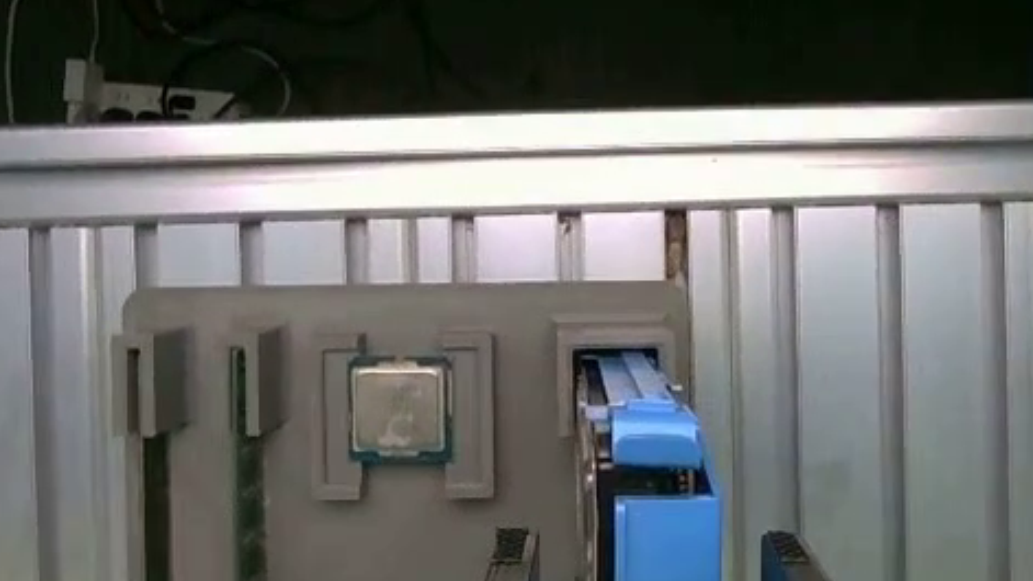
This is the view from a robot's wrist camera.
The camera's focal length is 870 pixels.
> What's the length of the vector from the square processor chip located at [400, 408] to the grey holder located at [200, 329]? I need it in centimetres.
8 centimetres
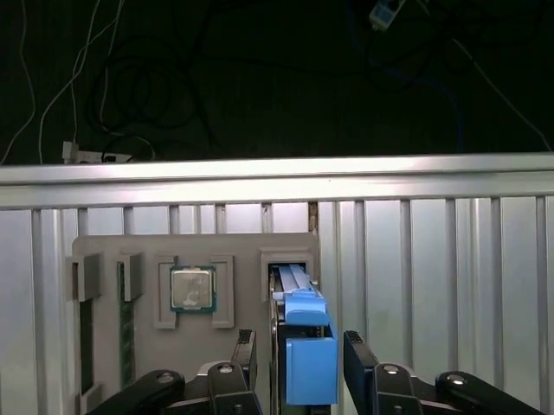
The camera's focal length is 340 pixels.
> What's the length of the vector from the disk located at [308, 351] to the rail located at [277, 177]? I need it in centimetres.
18 centimetres
